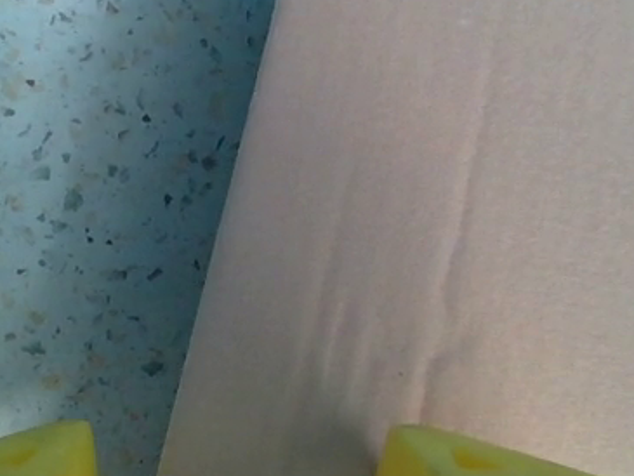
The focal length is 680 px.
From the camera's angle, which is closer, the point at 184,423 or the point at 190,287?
the point at 184,423

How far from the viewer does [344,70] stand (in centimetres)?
10.5

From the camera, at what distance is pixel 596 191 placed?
10.9 centimetres

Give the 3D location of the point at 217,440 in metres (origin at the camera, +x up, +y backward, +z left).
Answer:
(-0.029, -0.097, 0.014)

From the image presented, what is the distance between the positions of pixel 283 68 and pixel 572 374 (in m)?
0.063

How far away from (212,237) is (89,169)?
0.029 metres

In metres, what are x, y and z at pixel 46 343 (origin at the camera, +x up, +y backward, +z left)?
(-0.018, -0.111, 0.046)

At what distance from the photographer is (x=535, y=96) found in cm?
10.9

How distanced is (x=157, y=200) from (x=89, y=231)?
0.048 ft

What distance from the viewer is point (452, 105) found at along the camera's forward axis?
107 millimetres

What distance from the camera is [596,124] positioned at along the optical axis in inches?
4.32

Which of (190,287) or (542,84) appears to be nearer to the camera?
(542,84)

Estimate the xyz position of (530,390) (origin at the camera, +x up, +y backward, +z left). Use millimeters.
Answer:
(-22, -104, -31)

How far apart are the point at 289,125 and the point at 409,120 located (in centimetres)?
1.8

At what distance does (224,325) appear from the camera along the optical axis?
0.324 ft

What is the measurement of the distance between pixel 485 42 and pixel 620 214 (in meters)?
0.033

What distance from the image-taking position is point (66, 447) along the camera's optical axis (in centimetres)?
7.9

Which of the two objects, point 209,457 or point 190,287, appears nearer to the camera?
point 209,457

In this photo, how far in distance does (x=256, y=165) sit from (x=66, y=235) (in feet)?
0.122

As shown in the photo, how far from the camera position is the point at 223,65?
0.436 ft

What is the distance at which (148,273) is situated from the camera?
12.4 cm
